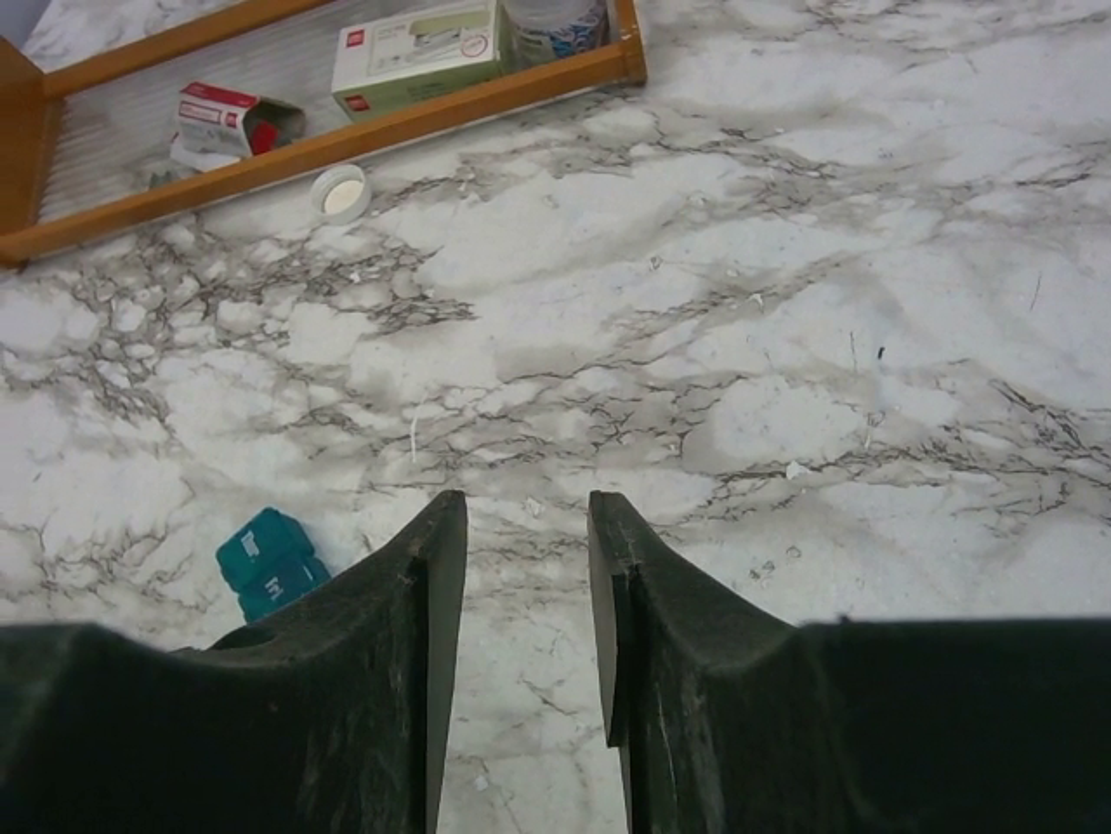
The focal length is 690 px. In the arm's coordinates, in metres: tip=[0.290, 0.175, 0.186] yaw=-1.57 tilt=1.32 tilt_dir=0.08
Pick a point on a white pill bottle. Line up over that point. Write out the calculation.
White pill bottle: at (552, 30)
Going straight down, the gripper lands at: (653, 618)
Gap right in the image ≈ -0.028 m
Gap up in the image ≈ 0.325 m
Image right, in the arm's axes = (cos(yaw), sin(yaw)) = (cos(-1.57), sin(-1.57)) = (0.001, -1.000)
Image up, in the arm's axes = (-sin(yaw), cos(yaw)) = (1.000, 0.001)
Move = gap right · image right + gap up · image up = -0.028 · (0.001, -1.000) + 0.325 · (1.000, 0.001) = (0.325, 0.028) m
Target = tip + move = (0.290, 0.175) + (0.325, 0.028) = (0.615, 0.203) m
Length of the move = √(0.325² + 0.028²) = 0.326 m
Lined up before moving (within 0.02 m)? 0.326 ≥ 0.02, so no
